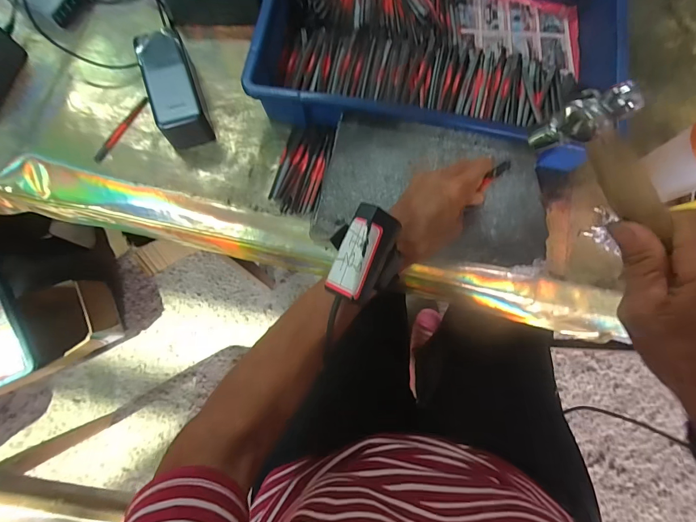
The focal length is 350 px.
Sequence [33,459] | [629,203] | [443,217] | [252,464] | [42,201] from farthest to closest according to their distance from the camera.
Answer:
1. [33,459]
2. [42,201]
3. [443,217]
4. [252,464]
5. [629,203]

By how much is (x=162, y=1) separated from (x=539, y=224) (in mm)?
532

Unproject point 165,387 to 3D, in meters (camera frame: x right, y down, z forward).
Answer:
(-0.458, 0.317, 0.873)

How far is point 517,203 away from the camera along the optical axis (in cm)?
37.9

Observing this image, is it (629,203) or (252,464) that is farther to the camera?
(252,464)

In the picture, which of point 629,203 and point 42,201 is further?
point 42,201

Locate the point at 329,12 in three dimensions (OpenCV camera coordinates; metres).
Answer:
(-0.023, -0.314, 0.439)

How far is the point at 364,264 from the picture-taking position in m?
0.245

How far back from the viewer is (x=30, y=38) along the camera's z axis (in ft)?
1.515

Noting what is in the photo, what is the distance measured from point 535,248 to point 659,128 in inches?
11.22

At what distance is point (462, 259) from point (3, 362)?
98.1 cm

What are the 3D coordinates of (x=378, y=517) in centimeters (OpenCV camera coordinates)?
(2.1, 17.8, 24.2)

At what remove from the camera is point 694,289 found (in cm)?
18.0

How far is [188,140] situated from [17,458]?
59.3cm

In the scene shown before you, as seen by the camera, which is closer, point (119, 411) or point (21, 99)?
point (21, 99)

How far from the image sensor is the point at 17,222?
28.66 inches

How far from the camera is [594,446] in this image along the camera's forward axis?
2.909 feet

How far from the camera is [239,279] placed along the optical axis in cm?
92.5

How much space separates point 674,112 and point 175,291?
3.402 feet

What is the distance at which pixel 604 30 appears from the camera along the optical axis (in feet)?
1.420

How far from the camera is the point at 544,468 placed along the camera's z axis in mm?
427

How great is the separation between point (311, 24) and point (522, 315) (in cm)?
45.7

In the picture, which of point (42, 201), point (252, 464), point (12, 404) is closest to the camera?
point (252, 464)
